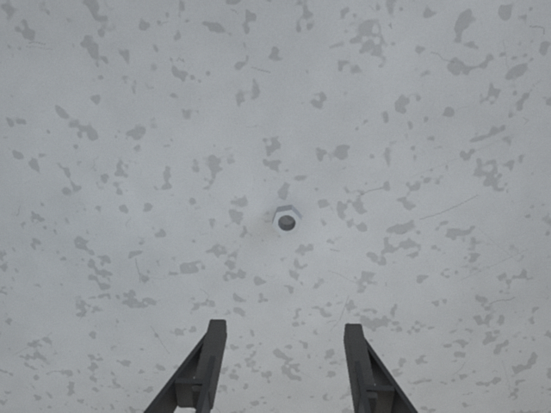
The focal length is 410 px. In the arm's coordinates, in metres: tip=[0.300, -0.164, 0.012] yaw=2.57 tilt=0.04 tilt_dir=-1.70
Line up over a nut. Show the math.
Nut: pixel (283, 227)
Where the gripper would land: (290, 222)
Gap right in the image ≈ -0.003 m
Gap up in the image ≈ -0.001 m
Image right, in the arm's axes = (cos(yaw), sin(yaw)) = (cos(2.57), sin(2.57)) = (-0.841, 0.541)
Image up, in the arm's axes = (-sin(yaw), cos(yaw)) = (-0.541, -0.841)
Move = gap right × image right + gap up × image up = -0.003 × (-0.841, 0.541) + (-0.001) × (-0.541, -0.841) = (0.003, -0.001) m
New position = tip + move = (0.300, -0.164) + (0.003, -0.001) = (0.303, -0.165) m
Distance to move = √(0.003² + (-0.001)²) = 0.003 m
Lined up before the move (within 0.02 m)? 0.003 < 0.02, so yes
